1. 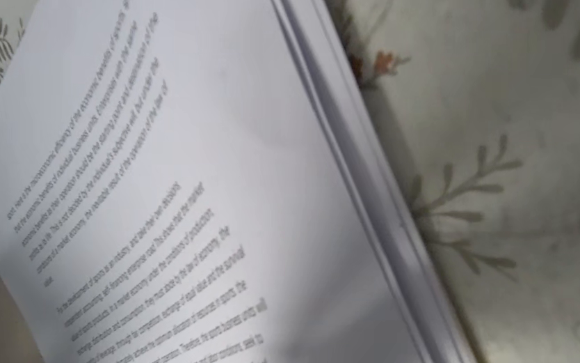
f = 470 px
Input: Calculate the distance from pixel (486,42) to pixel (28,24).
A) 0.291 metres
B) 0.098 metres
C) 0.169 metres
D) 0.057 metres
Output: C
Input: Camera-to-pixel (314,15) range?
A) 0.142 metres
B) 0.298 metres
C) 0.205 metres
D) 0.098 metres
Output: D
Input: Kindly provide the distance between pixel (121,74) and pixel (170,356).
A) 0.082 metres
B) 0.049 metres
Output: A
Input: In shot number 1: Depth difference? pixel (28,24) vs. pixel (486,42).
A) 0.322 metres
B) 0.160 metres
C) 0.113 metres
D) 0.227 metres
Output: C
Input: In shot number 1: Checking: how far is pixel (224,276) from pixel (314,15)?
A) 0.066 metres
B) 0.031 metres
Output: A
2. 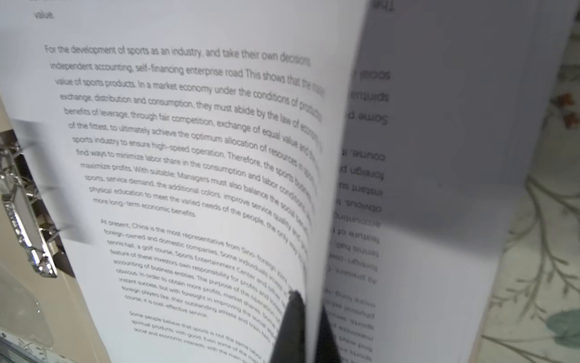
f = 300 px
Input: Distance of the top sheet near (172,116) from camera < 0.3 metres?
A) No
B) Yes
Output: B
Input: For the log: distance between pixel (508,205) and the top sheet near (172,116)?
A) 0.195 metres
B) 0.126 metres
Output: B
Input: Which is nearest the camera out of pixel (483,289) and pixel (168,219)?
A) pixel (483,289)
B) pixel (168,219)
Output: A
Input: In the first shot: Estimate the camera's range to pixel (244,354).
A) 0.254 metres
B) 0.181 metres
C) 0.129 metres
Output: C
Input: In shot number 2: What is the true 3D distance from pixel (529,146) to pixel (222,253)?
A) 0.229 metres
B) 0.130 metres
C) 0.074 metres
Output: B
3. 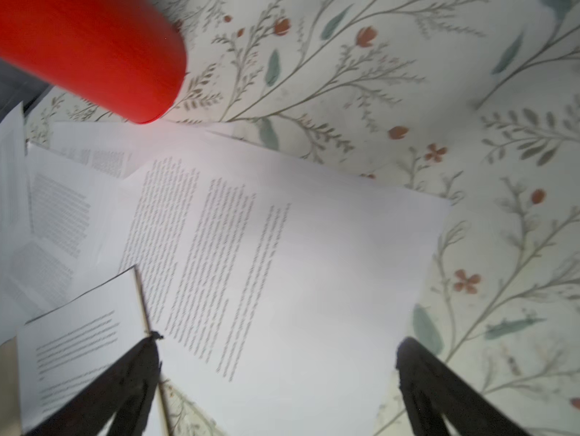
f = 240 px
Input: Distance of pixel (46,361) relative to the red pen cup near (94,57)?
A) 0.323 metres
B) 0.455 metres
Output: A
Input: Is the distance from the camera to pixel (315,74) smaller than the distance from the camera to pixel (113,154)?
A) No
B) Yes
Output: B
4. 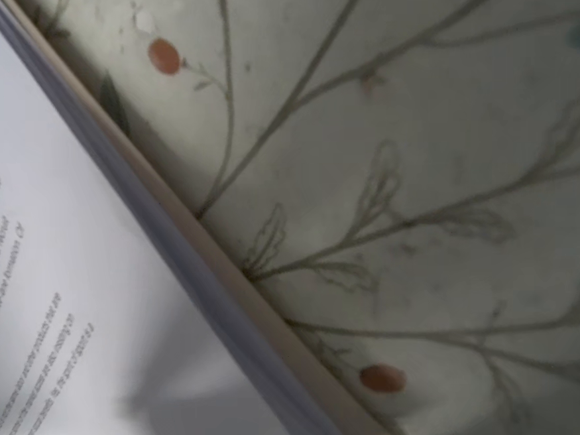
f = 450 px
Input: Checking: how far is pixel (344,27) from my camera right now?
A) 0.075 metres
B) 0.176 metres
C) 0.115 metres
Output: A
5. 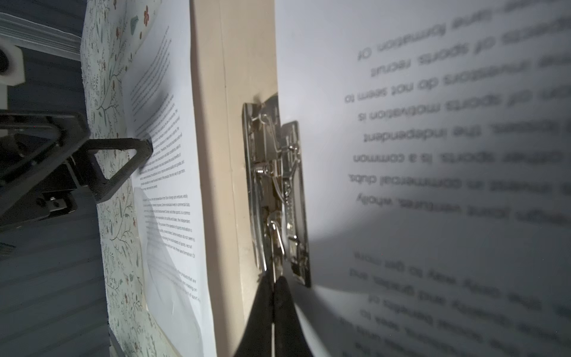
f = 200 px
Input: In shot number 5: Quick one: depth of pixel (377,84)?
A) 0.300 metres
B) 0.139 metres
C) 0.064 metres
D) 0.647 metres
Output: C
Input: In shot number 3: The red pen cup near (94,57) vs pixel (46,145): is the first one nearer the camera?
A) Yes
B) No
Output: A
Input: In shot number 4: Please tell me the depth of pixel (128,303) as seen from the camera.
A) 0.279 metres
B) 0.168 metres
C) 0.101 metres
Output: C
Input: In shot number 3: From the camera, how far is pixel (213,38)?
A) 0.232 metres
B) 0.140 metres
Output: A
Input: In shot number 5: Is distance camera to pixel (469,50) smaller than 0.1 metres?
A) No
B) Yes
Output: B
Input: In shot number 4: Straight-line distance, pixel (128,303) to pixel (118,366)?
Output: 0.018 metres
